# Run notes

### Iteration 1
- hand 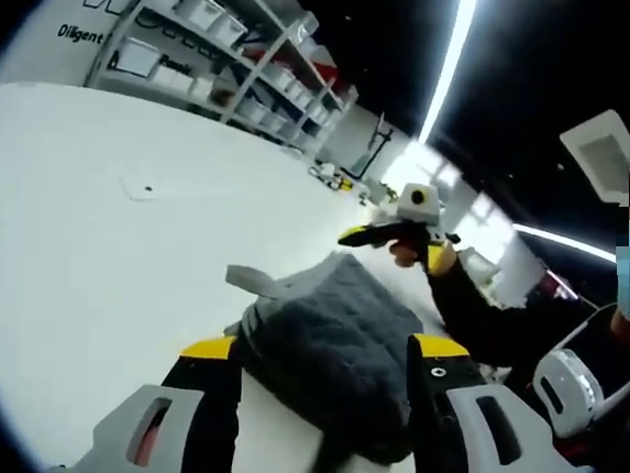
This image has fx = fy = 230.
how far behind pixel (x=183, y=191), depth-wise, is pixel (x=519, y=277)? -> Depth difference is 420.3 cm.

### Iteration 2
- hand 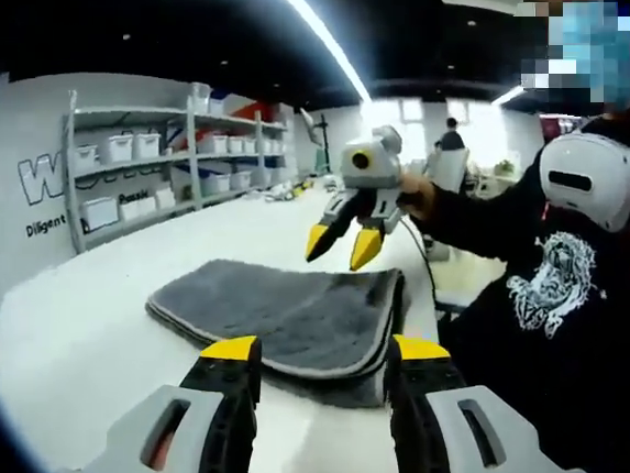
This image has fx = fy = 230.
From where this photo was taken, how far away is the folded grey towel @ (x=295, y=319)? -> I'd say 24.1 cm.
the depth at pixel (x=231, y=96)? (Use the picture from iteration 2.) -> Around 371.3 cm.
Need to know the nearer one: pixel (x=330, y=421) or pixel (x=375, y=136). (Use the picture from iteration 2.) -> It's pixel (x=330, y=421).
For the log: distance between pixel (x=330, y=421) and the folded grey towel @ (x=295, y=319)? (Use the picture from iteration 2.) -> About 12.3 cm, straight-line.
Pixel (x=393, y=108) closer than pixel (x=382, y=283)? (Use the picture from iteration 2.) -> No
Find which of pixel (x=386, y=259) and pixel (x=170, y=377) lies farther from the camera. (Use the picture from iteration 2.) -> Pixel (x=386, y=259) is farther.
